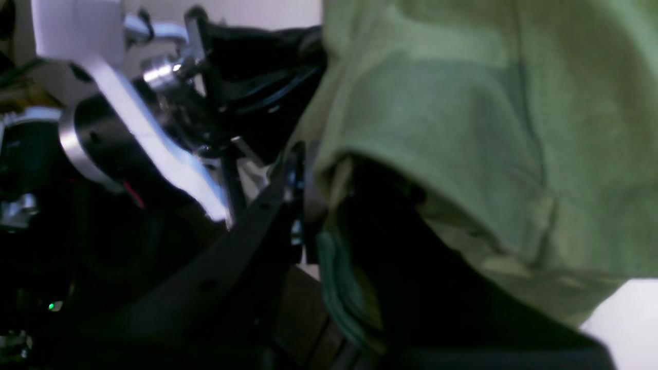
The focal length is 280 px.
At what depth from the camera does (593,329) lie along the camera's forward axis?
16.2 centimetres

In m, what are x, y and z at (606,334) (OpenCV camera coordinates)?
(0.160, 0.087, 0.160)

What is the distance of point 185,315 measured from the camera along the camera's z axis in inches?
1.93

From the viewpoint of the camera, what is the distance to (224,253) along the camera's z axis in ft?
0.212

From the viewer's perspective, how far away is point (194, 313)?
49 mm

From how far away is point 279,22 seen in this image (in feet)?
0.656

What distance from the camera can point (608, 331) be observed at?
15.9cm

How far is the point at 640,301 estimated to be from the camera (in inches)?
5.76

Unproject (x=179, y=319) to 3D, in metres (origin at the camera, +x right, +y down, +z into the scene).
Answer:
(-0.026, 0.023, 0.048)

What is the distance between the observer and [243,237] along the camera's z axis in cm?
6.9

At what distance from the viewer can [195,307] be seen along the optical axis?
50 mm

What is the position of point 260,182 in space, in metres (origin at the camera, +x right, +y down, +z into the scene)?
(-0.063, -0.003, 0.256)
